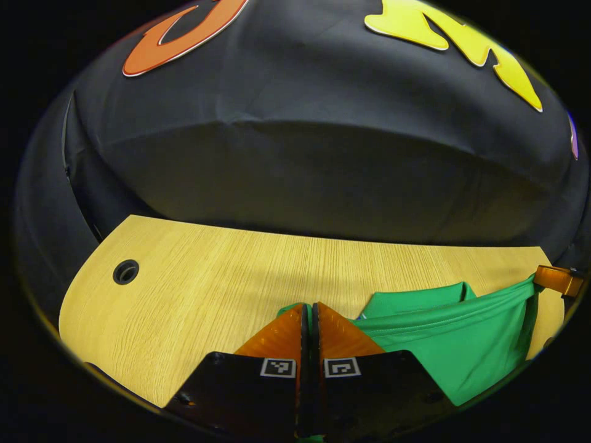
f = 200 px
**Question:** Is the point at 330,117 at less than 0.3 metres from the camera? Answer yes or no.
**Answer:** yes

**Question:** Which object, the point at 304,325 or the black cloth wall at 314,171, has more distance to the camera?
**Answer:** black cloth wall at 314,171

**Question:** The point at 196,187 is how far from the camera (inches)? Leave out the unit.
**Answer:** 10.1

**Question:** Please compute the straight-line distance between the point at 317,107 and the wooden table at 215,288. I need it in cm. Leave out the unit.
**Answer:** 24.6

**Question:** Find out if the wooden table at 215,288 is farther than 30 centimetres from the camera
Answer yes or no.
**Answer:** no

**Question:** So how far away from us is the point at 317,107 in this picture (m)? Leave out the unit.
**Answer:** 0.166

